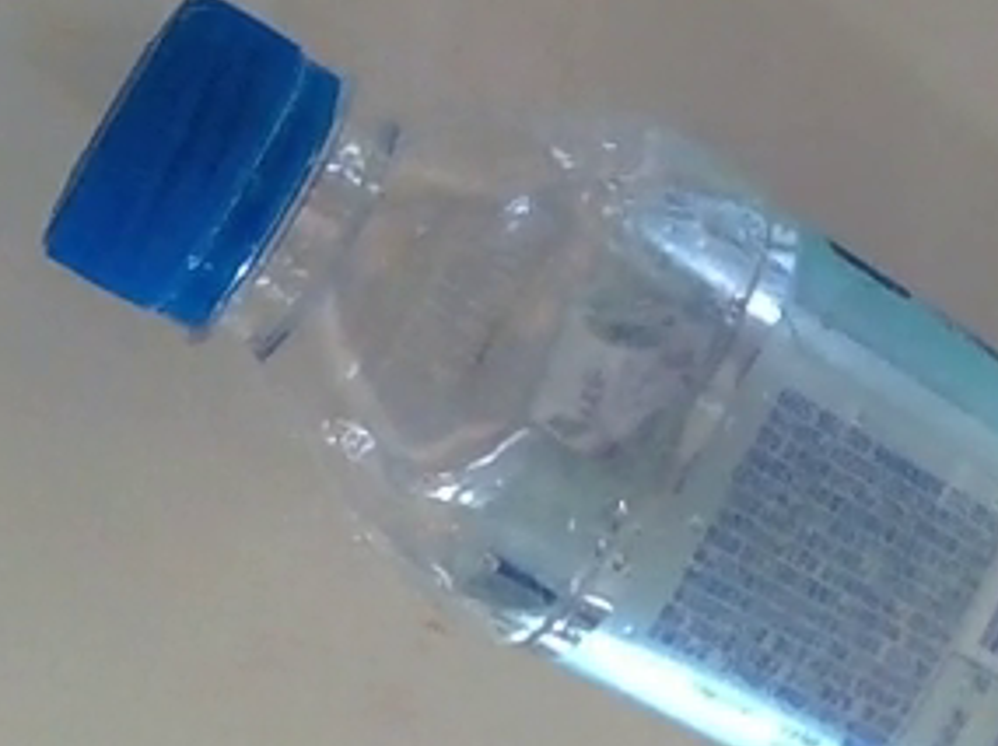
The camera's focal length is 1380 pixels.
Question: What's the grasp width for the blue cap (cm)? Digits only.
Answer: 1.9

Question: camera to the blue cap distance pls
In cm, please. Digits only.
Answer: 13.0

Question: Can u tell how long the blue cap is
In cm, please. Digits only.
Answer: 3.0

